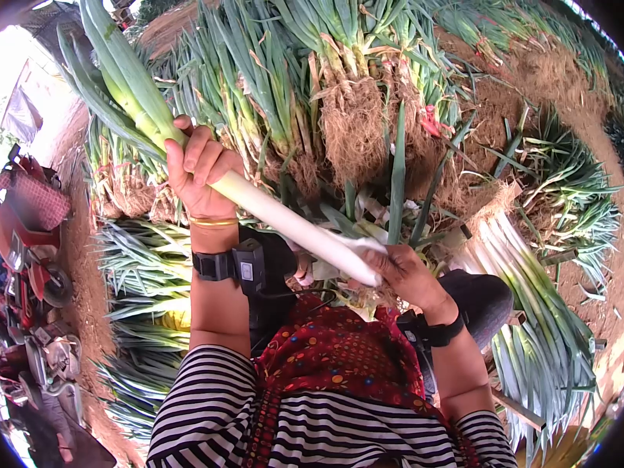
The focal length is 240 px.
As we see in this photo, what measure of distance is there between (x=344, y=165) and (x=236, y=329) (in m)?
0.541

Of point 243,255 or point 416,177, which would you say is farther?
point 416,177

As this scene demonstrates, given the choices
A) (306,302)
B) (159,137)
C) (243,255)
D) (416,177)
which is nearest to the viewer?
(159,137)

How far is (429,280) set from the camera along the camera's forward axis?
0.879ft

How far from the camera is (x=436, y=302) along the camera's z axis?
0.875 ft

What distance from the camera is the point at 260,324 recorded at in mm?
442

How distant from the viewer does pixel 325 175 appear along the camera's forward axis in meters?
0.807

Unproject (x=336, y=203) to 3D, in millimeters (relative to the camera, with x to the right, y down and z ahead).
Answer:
(86, -105, 825)

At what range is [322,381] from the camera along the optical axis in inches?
10.08

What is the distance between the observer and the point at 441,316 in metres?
0.266

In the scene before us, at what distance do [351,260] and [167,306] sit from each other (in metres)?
1.031

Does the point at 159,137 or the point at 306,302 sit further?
the point at 306,302

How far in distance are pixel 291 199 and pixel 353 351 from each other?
57.8 centimetres

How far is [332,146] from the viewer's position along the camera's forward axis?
63.9 cm

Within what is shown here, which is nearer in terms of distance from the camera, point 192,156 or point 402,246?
point 192,156

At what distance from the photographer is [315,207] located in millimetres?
810

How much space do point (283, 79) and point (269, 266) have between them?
2.026 ft

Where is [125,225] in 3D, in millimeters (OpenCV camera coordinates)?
(-974, -40, 974)

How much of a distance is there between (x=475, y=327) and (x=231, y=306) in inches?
16.61

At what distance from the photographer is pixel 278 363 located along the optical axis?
1.178ft

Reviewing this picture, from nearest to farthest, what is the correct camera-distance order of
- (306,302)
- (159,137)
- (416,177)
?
(159,137) < (306,302) < (416,177)

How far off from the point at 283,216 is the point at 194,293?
167 millimetres

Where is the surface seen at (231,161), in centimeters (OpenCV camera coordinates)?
(-8.1, -7.3, 22.4)
